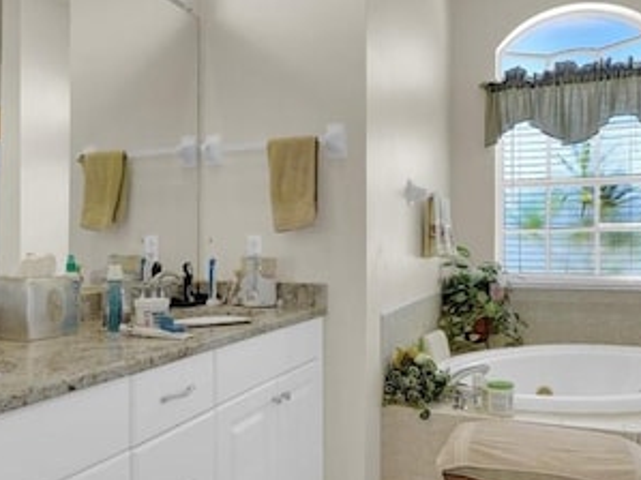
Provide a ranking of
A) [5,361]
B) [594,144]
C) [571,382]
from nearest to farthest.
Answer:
[5,361]
[571,382]
[594,144]

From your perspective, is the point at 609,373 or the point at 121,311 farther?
the point at 609,373

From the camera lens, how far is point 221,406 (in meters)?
1.52

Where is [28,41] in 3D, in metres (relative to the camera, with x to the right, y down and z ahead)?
(-0.87, -0.59, 1.71)

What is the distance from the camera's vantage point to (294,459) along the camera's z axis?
1.91 m

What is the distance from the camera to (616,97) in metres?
3.40

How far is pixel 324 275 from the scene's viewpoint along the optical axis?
2.16 metres

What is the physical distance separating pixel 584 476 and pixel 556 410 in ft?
1.84

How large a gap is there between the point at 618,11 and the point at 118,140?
10.4ft

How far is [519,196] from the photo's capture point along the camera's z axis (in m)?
3.75

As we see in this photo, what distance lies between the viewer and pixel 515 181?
12.3 ft

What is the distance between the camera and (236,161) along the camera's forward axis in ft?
7.54

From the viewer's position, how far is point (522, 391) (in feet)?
9.51

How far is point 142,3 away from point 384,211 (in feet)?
4.04

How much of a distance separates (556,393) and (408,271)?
1.11 meters

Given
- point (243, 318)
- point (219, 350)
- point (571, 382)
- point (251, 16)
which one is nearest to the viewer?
point (219, 350)

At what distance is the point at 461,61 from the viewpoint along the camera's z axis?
3.78 m

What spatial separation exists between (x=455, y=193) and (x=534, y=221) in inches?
21.6

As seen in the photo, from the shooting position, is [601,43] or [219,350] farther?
[601,43]

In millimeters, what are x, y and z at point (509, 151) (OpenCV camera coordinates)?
(1279, -600, 3776)

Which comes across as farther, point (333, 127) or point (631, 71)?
point (631, 71)

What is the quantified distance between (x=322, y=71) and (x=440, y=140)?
4.93 ft

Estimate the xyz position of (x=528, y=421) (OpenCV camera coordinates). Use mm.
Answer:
(797, 692, 2121)
